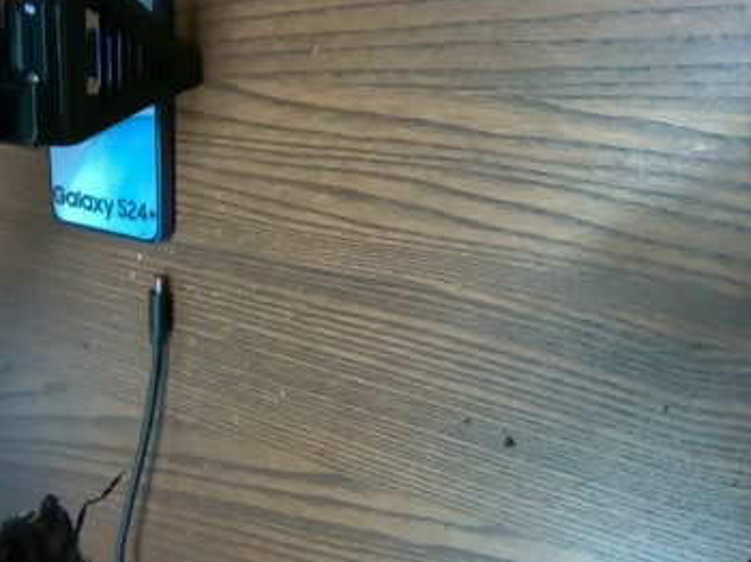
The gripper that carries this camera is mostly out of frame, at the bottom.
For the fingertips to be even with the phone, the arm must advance 23.6cm.
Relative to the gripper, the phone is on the left.
